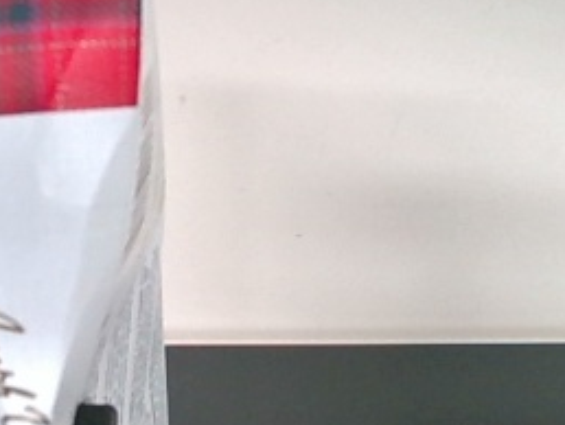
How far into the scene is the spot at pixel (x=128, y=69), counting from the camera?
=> Roughly 11.5cm
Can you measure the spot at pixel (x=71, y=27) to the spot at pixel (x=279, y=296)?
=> Roughly 38.5cm
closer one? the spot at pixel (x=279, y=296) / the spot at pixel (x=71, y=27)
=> The spot at pixel (x=71, y=27)
